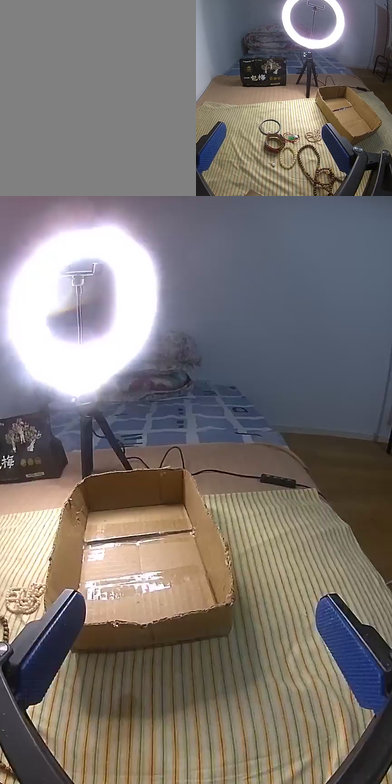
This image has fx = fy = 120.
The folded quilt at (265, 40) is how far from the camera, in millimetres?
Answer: 1101
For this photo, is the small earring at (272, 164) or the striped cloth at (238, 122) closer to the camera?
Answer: small earring
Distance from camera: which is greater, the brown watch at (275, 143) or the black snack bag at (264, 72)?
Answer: black snack bag
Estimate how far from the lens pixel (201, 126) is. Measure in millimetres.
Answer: 322
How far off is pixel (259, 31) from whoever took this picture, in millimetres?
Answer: 1027
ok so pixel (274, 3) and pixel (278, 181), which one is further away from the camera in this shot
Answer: pixel (274, 3)
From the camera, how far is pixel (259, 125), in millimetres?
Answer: 378
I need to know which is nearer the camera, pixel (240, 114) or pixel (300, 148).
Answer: pixel (300, 148)
